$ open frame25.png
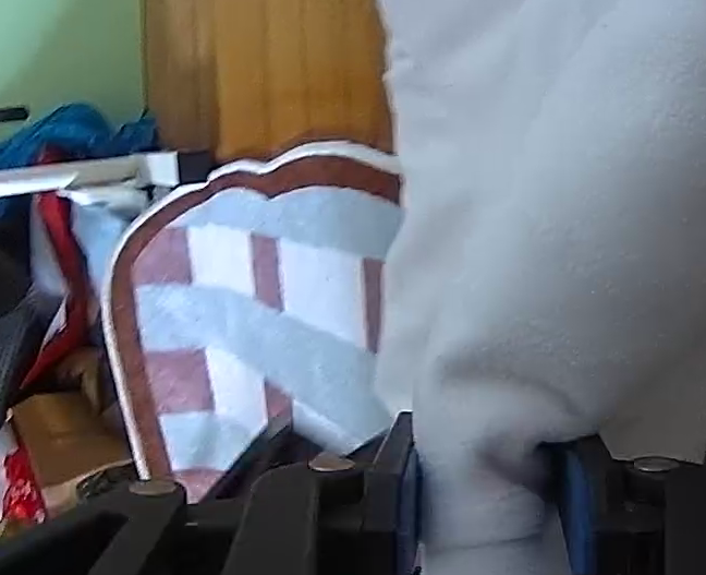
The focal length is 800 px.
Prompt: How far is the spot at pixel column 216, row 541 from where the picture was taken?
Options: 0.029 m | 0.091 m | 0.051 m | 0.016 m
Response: 0.091 m

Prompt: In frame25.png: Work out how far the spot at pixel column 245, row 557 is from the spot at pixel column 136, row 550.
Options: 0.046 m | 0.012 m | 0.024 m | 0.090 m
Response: 0.012 m

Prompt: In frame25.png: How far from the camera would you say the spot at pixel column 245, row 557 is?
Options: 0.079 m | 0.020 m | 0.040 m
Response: 0.079 m

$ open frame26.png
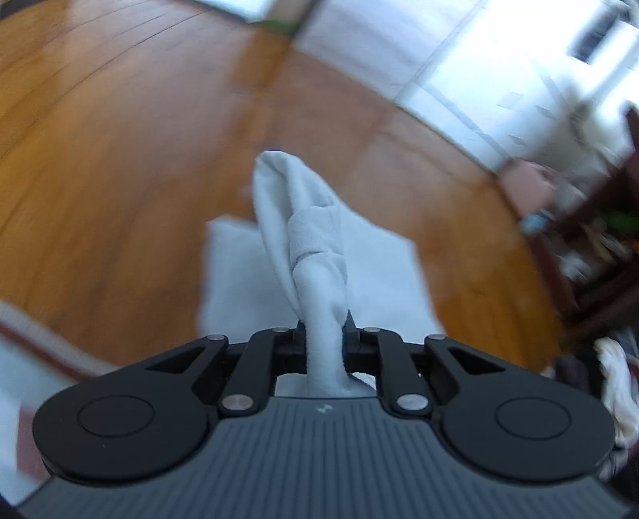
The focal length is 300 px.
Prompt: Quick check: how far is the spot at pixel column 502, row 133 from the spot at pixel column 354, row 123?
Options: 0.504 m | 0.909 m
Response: 0.909 m

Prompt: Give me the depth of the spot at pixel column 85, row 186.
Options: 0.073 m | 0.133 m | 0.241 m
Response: 0.241 m

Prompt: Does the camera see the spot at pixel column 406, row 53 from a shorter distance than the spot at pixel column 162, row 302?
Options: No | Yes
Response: No

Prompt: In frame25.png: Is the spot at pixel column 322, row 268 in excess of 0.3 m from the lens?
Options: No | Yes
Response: Yes

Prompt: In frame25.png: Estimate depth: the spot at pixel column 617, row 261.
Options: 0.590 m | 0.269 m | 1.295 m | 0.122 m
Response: 0.122 m

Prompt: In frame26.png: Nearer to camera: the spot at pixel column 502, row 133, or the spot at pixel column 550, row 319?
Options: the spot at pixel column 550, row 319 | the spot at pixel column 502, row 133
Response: the spot at pixel column 550, row 319

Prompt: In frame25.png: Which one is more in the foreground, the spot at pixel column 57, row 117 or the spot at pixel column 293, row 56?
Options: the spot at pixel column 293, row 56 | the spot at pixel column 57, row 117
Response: the spot at pixel column 293, row 56

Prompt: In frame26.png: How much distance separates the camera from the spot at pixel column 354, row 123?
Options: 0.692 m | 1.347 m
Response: 0.692 m

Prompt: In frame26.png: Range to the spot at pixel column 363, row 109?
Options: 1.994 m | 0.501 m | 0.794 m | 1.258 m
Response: 0.794 m

